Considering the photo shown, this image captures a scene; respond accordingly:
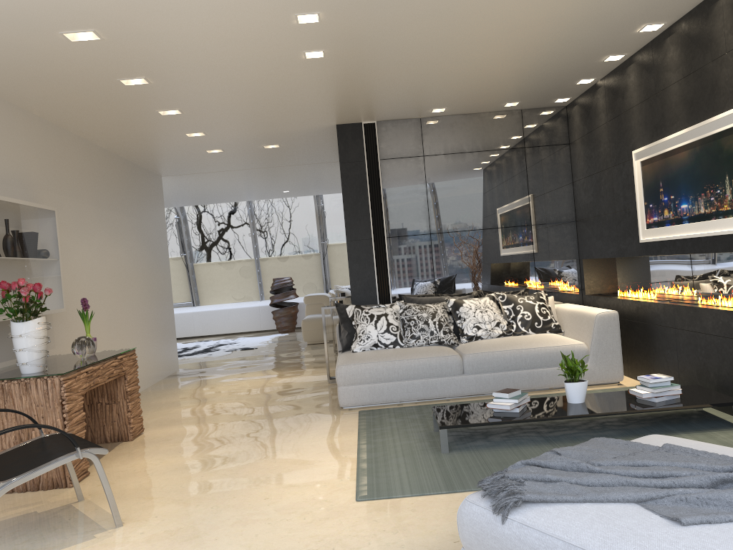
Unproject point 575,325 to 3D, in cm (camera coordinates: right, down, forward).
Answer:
(206, 50, 623)

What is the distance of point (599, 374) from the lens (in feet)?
19.0

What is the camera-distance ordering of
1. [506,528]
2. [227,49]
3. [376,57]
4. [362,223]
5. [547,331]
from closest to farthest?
[506,528], [227,49], [376,57], [547,331], [362,223]

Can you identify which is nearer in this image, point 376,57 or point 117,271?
point 376,57

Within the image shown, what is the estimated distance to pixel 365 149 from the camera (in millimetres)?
7116

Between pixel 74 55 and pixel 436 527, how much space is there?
3833 mm

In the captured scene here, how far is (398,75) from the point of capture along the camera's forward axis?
5.48 metres

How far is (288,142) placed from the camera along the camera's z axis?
7.82m

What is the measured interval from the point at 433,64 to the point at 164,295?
5569 millimetres

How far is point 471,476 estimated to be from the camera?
3674 millimetres

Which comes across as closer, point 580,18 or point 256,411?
point 580,18

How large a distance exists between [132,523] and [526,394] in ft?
8.74

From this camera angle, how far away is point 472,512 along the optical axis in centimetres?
222

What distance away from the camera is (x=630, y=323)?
598cm

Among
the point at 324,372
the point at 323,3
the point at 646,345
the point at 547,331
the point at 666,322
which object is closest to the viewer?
the point at 323,3

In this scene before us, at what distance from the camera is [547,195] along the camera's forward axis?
716 centimetres

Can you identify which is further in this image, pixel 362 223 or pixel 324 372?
pixel 324 372

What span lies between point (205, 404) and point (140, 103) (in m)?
3.06

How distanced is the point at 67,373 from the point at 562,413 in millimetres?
3319

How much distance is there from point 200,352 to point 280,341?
61.2 inches

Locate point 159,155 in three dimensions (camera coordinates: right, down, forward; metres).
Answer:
(-2.59, -1.50, 7.96)

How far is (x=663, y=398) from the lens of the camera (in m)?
4.32

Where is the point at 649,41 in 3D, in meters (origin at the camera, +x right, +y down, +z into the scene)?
(2.30, -1.89, 5.15)
